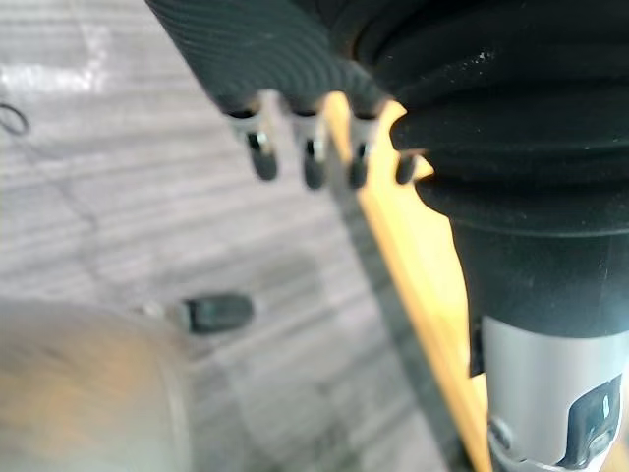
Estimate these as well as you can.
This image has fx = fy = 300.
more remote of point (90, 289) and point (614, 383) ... point (90, 289)
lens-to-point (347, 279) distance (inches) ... 25
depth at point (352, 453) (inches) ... 21
